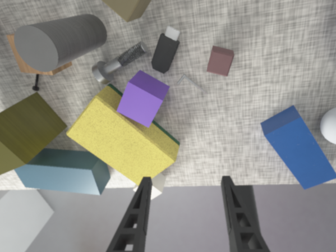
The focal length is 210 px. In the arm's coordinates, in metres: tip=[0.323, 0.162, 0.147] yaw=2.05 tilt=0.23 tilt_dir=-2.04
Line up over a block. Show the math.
Block: pixel (220, 60)
Spot straight below the gripper: (200, 96)
Gap right in the image ≈ 0.018 m
Gap up in the image ≈ 0.046 m
Image right, in the arm's axes = (cos(yaw), sin(yaw)) = (cos(2.05), sin(2.05)) = (-0.461, 0.887)
Image up, in the arm's axes = (-sin(yaw), cos(yaw)) = (-0.887, -0.461)
Move = gap right × image right + gap up × image up = 0.018 × (-0.461, 0.887) + 0.046 × (-0.887, -0.461) = (-0.049, -0.005) m
Target = tip + move = (0.323, 0.162) + (-0.049, -0.005) = (0.274, 0.157) m
Length of the move = √((-0.049)² + (-0.005)²) = 0.049 m
Lined up to begin with (within 0.02 m)? 0.049 ≥ 0.02, so no
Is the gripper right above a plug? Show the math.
Plug: pixel (165, 50)
Spot straight below the gripper: (200, 96)
Gap right in the image ≈ -0.034 m
Gap up in the image ≈ 0.052 m
Image right, in the arm's axes = (cos(yaw), sin(yaw)) = (cos(2.05), sin(2.05)) = (-0.461, 0.887)
Image up, in the arm's axes = (-sin(yaw), cos(yaw)) = (-0.887, -0.461)
Move = gap right × image right + gap up × image up = -0.034 × (-0.461, 0.887) + 0.052 × (-0.887, -0.461) = (-0.030, -0.054) m
Target = tip + move = (0.323, 0.162) + (-0.030, -0.054) = (0.293, 0.108) m
Length of the move = √((-0.030)² + (-0.054)²) = 0.062 m
Lined up (within 0.02 m)? 0.062 ≥ 0.02, so no
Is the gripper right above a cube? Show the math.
Cube: pixel (142, 98)
Spot straight below the gripper: (200, 96)
Gap right in the image ≈ -0.055 m
Gap up in the image ≈ 0.012 m
Image right, in the arm's axes = (cos(yaw), sin(yaw)) = (cos(2.05), sin(2.05)) = (-0.461, 0.887)
Image up, in the arm's axes = (-sin(yaw), cos(yaw)) = (-0.887, -0.461)
Move = gap right × image right + gap up × image up = -0.055 × (-0.461, 0.887) + 0.012 × (-0.887, -0.461) = (0.015, -0.054) m
Target = tip + move = (0.323, 0.162) + (0.015, -0.054) = (0.338, 0.108) m
Length of the move = √(0.015² + (-0.054)²) = 0.056 m
Lined up (within 0.02 m)? 0.056 ≥ 0.02, so no
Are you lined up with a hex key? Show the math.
Hex key: pixel (192, 82)
Spot straight below the gripper: (200, 96)
Gap right in the image ≈ -0.008 m
Gap up in the image ≈ 0.017 m
Image right, in the arm's axes = (cos(yaw), sin(yaw)) = (cos(2.05), sin(2.05)) = (-0.461, 0.887)
Image up, in the arm's axes = (-sin(yaw), cos(yaw)) = (-0.887, -0.461)
Move = gap right × image right + gap up × image up = -0.008 × (-0.461, 0.887) + 0.017 × (-0.887, -0.461) = (-0.011, -0.015) m
Target = tip + move = (0.323, 0.162) + (-0.011, -0.015) = (0.312, 0.147) m
Length of the move = √((-0.011)² + (-0.015)²) = 0.019 m
Lined up (within 0.02 m)? 0.019 < 0.02, so yes
